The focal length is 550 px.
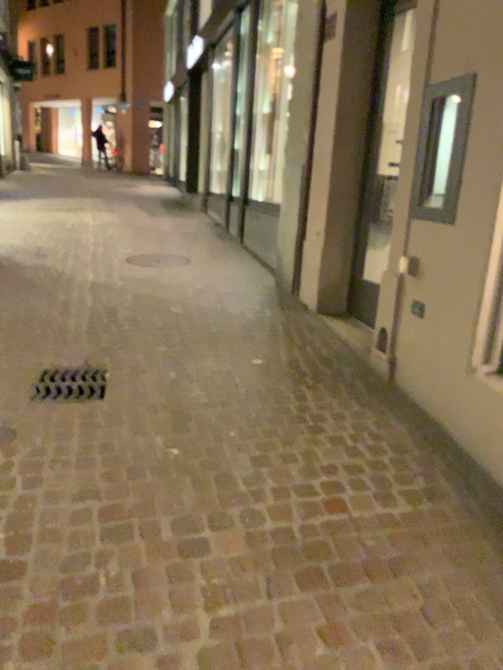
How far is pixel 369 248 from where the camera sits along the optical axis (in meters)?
4.49

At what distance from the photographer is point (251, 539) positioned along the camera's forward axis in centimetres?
186

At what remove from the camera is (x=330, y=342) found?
3.70 meters

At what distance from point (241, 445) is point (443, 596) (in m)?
1.02

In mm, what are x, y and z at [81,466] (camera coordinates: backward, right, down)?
(-2211, -682, 557)

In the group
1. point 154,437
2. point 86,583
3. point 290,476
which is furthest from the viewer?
point 154,437

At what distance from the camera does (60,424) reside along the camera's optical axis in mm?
2516

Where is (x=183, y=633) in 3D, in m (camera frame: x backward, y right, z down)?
(-1.49, -0.18, 0.83)

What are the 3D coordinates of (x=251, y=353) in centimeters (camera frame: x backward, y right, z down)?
(-344, 1, 16)

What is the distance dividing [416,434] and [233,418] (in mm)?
861

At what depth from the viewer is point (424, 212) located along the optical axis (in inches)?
113

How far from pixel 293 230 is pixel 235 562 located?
11.9ft

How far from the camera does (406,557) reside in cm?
180

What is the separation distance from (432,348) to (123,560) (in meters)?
1.79

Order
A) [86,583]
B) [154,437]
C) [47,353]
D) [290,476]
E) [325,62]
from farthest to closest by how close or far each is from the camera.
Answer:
[325,62] > [47,353] > [154,437] > [290,476] > [86,583]

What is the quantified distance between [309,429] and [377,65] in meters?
2.94

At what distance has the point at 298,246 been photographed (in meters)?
4.87

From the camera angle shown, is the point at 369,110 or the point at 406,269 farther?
the point at 369,110

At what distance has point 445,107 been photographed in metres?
2.68

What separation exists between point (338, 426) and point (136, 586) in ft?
4.13

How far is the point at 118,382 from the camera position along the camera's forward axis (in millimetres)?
2977
